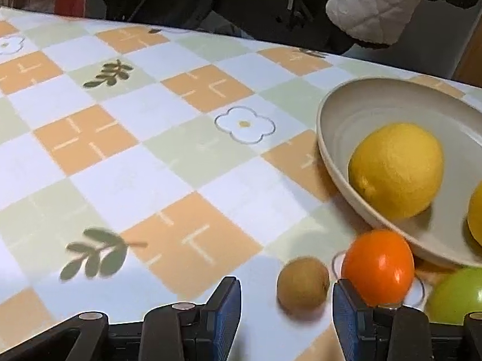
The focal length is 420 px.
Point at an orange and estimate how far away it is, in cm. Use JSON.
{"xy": [377, 267], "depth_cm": 19.9}
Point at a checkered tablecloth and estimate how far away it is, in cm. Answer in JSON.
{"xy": [69, 146], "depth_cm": 24.9}
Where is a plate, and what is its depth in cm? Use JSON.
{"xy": [384, 106], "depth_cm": 34.3}
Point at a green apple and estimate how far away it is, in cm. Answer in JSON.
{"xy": [472, 296], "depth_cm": 18.7}
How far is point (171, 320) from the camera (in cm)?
10.0
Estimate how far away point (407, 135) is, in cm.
23.7
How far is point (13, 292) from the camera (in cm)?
17.3
